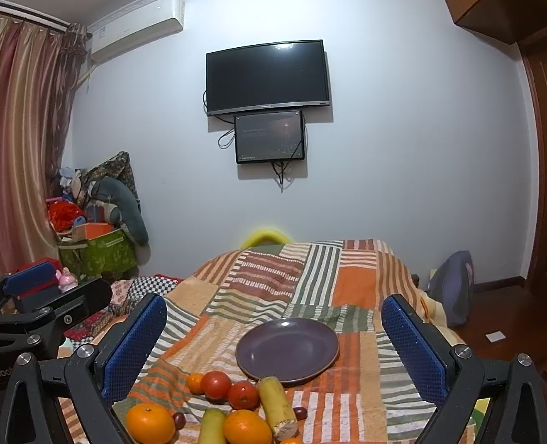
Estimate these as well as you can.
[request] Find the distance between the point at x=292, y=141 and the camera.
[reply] 1.38 meters
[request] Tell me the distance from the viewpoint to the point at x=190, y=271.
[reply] 1.71 meters
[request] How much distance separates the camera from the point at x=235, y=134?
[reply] 1.41 meters
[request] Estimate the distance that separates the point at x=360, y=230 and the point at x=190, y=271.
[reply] 1.17 meters
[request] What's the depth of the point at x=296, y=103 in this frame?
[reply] 1.34 meters
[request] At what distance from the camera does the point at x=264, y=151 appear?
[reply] 1.41 meters
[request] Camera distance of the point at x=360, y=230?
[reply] 1.50 meters
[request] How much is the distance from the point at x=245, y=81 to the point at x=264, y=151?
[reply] 0.44 meters
